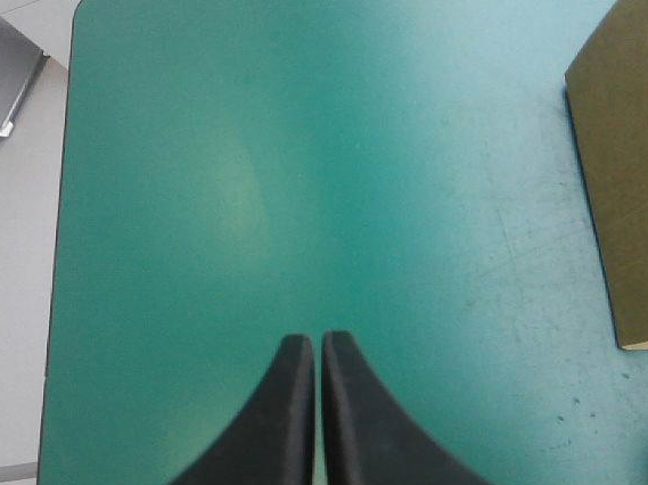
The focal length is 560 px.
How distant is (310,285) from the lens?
0.35 meters

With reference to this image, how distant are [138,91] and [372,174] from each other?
201 millimetres

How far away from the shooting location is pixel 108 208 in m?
0.40

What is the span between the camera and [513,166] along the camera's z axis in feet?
1.12

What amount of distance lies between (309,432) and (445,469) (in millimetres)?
31

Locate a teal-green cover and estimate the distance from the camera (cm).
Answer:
[293,153], 38.0 cm

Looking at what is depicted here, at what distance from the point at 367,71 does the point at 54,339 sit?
0.918ft

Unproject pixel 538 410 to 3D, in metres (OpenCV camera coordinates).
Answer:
(0.110, 0.087, 0.298)

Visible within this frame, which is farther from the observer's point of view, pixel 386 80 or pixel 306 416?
pixel 386 80

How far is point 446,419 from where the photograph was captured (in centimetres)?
30.8

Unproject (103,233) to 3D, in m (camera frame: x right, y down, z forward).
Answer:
(-0.156, -0.006, 0.395)

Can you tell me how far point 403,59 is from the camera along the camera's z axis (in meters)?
0.38

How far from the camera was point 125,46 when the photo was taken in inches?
17.66

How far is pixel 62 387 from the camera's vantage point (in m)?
0.37

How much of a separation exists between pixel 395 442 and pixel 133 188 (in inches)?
14.20

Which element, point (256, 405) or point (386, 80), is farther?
point (386, 80)

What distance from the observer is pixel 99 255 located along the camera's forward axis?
0.39m
